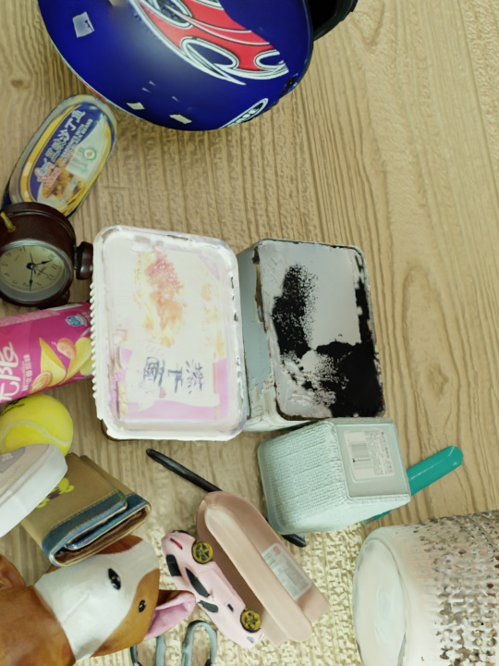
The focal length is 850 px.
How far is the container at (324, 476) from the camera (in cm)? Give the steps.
Edge pixels: (262, 491), (402, 458)
Actual span across the view: about 13.1 cm
Span in the image = sqrt((402 - 262)^2 + (491 - 458)^2) = 144 px
Depth = focal length * actual span / span in the image = 850 * 13.1 / 144 = 77.3 cm
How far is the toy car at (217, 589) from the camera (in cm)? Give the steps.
Edge pixels: (169, 532), (252, 648)
Actual span across the view: about 12.4 cm
Span in the image = sqrt((252 - 169)^2 + (648 - 532)^2) = 143 px
Depth = focal length * actual span / span in the image = 850 * 12.4 / 143 = 73.7 cm
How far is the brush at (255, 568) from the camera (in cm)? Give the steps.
Edge pixels: (206, 493), (310, 636)
Actual span across the view: about 15.6 cm
Span in the image = sqrt((310 - 206)^2 + (636 - 493)^2) = 177 px
Depth = focal length * actual span / span in the image = 850 * 15.6 / 177 = 74.9 cm
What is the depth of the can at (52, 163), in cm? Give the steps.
Edge pixels: (2, 206), (109, 107)
Actual span across the view: about 13.7 cm
Span in the image = sqrt((109 - 2)^2 + (206 - 107)^2) = 146 px
Depth = focal length * actual span / span in the image = 850 * 13.7 / 146 = 79.8 cm
